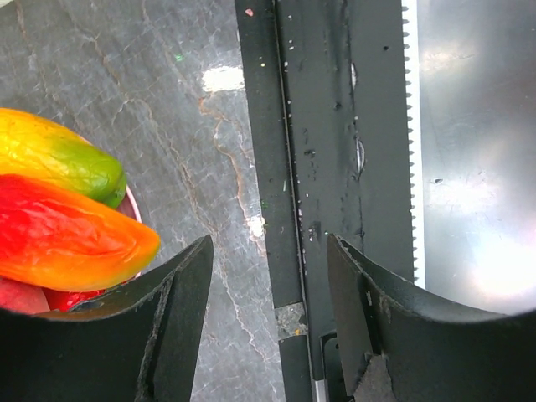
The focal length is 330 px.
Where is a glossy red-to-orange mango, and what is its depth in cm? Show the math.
Location: (68, 243)
Opposite edges: (58, 289), (83, 196)
Apparent span = sqrt((83 - 58)**2 + (289 - 196)**2) = 96 px
True span ~ 5.3 cm
Depth = focal length * true span / apparent span = 330 * 5.3 / 96 = 18.2 cm
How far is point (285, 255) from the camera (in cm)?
33.5
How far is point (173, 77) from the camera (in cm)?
27.5
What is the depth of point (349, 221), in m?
0.319
